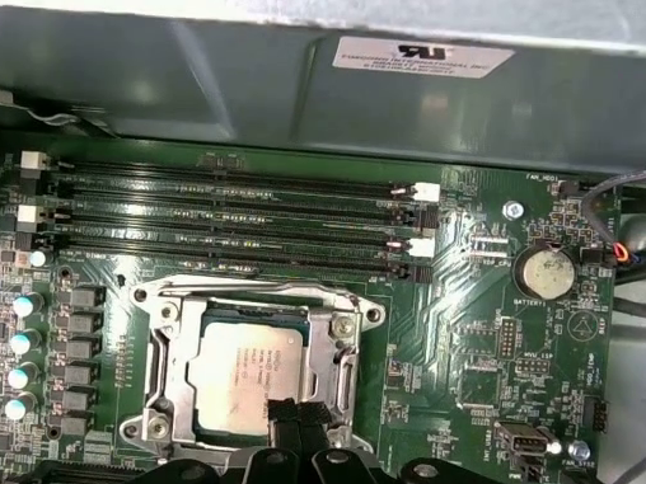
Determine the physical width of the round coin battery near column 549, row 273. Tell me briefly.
Around 0.024m across.

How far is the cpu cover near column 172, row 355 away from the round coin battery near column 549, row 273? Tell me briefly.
Around 0.151m, point to point.

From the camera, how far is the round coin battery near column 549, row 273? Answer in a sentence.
The round coin battery near column 549, row 273 sits about 0.195m away.

